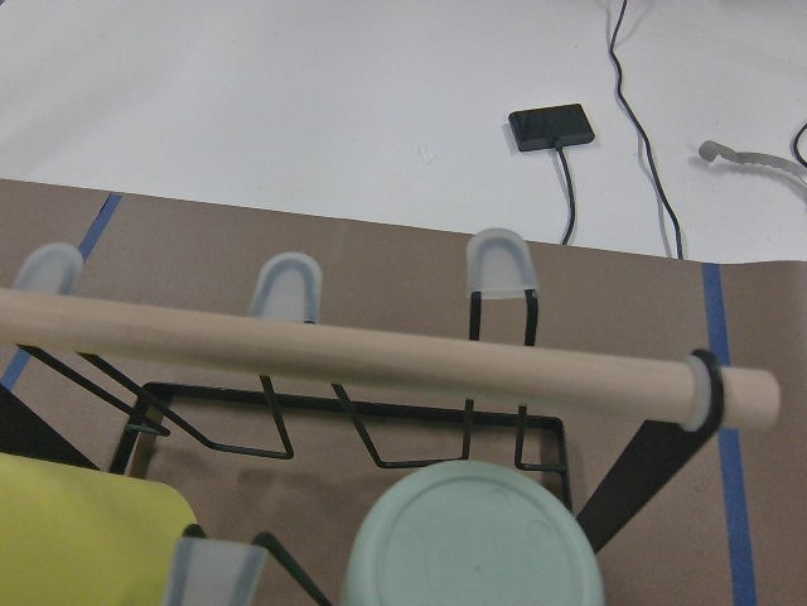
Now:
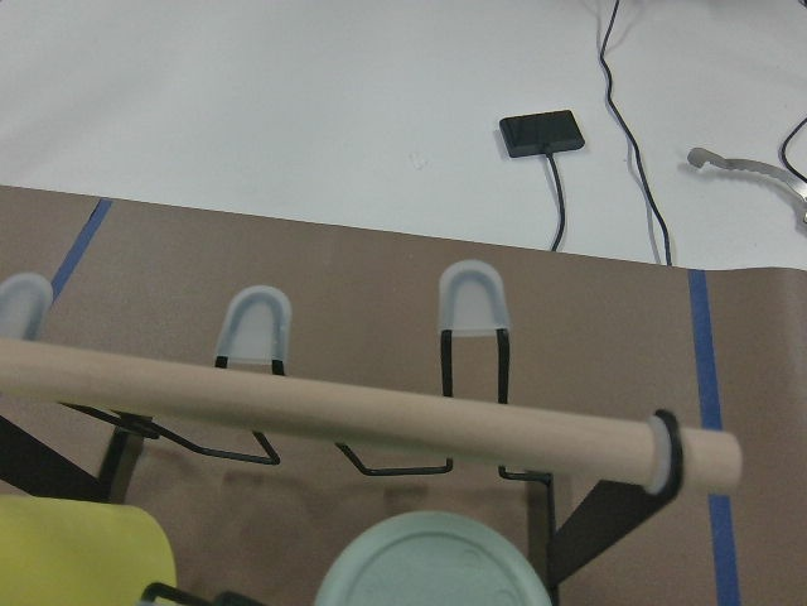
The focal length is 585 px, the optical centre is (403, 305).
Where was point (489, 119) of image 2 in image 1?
[498, 113]
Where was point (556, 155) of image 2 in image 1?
[566, 149]
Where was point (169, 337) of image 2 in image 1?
hidden
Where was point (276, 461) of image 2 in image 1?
[291, 455]
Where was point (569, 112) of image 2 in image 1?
[578, 106]
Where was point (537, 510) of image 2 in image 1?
hidden
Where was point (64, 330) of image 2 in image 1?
hidden
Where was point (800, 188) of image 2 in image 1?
out of view
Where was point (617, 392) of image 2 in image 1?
hidden
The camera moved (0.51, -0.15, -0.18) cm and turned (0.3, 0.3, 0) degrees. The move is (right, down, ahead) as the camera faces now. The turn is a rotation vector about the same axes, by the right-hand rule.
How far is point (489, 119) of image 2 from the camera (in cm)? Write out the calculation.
Match in image 1: (498, 113)
Lens distortion: small
With the camera's turn undone = (498, 113) rotated by (-0.3, -0.3, 0) degrees = (495, 117)
Disparity in x = 495 - 489 = 6 px, too small to triangulate
Depth ≈ 59.7 cm
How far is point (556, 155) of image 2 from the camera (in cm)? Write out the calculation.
Match in image 1: (566, 149)
Lens distortion: small
With the camera's turn undone = (566, 149) rotated by (-0.3, -0.3, 0) degrees = (562, 152)
Disparity in x = 562 - 556 = 6 px, too small to triangulate
Depth ≈ 56.6 cm
